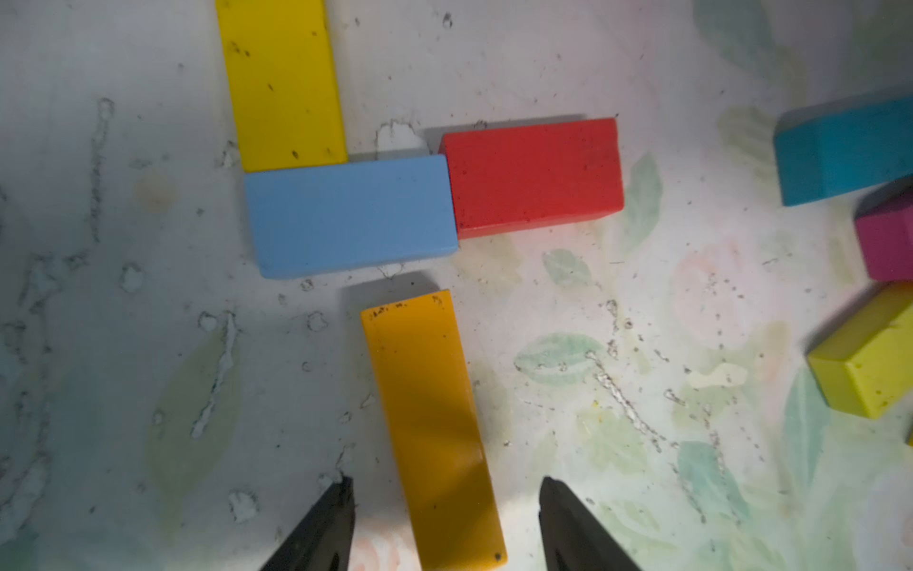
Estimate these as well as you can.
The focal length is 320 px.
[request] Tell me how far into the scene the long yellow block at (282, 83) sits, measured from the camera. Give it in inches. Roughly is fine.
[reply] 4 inches
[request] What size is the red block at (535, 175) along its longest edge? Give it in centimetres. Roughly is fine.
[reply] 6 centimetres
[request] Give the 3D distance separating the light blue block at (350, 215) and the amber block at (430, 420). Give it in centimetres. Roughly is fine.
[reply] 6 centimetres
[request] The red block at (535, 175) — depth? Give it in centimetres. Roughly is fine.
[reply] 10 centimetres
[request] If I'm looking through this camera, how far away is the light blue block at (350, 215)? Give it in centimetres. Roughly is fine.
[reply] 9 centimetres
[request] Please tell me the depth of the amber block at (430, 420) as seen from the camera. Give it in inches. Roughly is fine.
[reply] 4 inches
